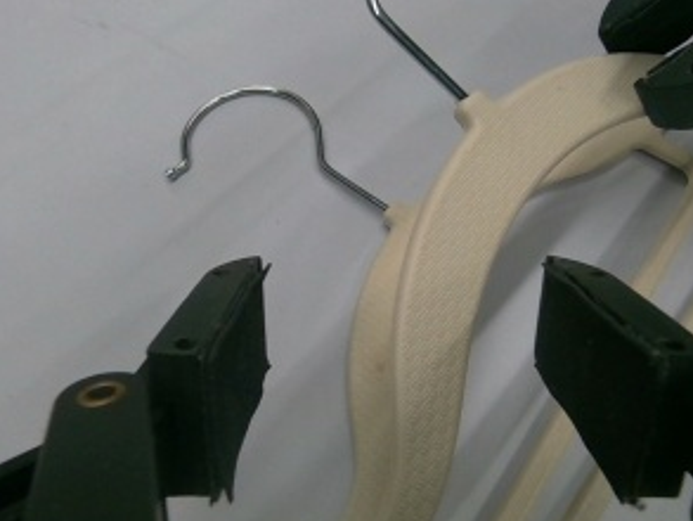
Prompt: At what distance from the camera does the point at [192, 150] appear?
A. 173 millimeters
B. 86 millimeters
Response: A

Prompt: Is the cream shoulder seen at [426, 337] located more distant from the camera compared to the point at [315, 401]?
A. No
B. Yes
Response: A

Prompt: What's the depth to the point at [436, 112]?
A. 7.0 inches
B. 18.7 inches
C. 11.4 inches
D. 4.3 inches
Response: A

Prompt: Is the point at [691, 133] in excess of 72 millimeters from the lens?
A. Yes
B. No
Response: A

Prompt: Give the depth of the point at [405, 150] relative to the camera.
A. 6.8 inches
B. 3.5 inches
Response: A

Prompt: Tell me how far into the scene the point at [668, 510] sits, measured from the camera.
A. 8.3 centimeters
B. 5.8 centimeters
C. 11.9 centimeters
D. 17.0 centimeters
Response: C

